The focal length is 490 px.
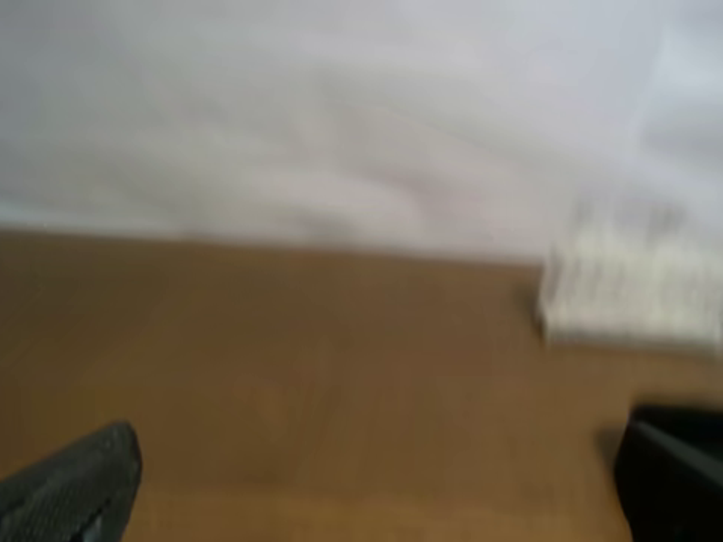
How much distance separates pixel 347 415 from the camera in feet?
1.233

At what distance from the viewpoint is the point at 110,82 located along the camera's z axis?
58.2 cm

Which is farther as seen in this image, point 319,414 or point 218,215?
point 218,215

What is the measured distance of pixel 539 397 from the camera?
0.402 m

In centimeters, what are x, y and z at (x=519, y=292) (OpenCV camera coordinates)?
(18.7, 2.5, 56.9)

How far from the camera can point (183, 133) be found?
0.604 m

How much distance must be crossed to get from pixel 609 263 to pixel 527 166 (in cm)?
19.5

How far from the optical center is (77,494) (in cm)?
8.0

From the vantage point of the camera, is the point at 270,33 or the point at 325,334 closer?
the point at 325,334

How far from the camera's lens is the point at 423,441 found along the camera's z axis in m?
0.354

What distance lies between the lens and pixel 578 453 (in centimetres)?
34.9

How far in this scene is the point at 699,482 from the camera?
0.072m

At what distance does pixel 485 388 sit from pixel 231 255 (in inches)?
14.31

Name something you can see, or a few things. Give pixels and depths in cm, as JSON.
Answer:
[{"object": "rack", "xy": [645, 284], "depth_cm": 44.3}]

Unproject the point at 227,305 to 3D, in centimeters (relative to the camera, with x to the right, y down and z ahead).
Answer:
(-13.9, 3.6, 51.3)

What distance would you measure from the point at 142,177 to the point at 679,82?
0.654 meters

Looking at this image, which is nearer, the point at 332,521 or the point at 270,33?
the point at 332,521

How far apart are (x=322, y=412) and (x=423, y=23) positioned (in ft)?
1.376
